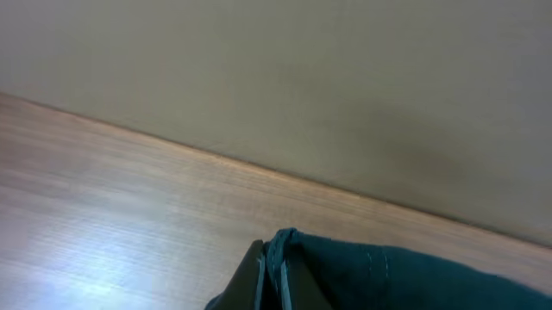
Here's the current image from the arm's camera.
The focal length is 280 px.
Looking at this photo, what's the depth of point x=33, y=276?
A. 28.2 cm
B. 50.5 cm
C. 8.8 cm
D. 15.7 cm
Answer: A. 28.2 cm
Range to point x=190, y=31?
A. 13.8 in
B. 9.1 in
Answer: B. 9.1 in
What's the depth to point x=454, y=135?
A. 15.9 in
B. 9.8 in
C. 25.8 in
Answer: B. 9.8 in
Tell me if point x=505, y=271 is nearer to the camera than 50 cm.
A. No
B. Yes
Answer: B. Yes
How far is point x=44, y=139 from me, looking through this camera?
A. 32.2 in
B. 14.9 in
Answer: B. 14.9 in
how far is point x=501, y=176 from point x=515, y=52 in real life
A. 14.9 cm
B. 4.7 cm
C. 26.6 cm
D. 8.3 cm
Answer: A. 14.9 cm
